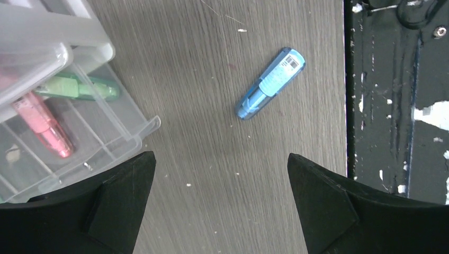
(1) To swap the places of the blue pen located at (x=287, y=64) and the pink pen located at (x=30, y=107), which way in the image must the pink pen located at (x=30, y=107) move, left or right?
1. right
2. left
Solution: 1
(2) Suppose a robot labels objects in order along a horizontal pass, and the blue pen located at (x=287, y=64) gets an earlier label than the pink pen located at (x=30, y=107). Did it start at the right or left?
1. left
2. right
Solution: 2
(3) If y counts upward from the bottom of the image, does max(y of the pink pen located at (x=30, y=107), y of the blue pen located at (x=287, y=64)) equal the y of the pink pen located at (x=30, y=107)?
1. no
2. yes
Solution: 1
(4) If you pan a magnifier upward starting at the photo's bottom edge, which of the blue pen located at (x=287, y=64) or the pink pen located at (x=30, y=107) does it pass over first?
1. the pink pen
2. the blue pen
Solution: 1
